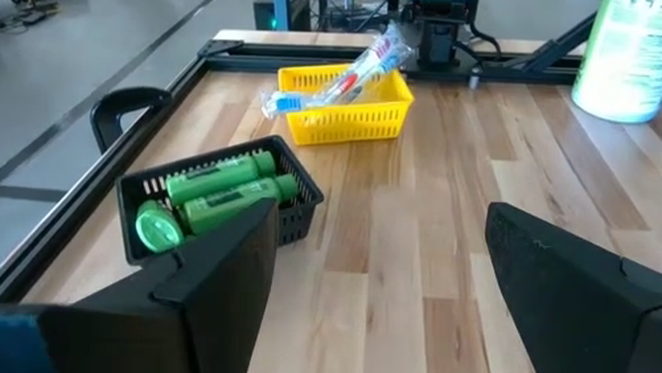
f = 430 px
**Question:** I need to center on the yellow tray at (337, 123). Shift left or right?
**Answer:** left

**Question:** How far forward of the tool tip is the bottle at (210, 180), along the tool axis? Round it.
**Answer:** approximately 25 cm

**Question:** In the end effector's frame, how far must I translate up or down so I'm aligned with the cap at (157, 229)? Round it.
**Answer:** 10 cm down

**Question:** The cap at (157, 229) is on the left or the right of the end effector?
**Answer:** left

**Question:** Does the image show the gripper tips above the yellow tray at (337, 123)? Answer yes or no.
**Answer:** no

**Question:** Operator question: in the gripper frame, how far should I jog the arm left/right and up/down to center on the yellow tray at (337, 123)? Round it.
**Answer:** 2 cm to the left; 8 cm down

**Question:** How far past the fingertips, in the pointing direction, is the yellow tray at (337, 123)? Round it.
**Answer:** approximately 38 cm

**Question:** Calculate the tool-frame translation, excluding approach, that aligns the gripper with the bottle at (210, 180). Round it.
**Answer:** 13 cm to the left; 10 cm down

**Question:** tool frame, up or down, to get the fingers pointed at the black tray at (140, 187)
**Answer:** down

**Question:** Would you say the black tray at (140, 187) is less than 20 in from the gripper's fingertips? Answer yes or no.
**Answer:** yes

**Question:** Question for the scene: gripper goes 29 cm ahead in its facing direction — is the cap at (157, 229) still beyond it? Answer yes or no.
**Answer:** no

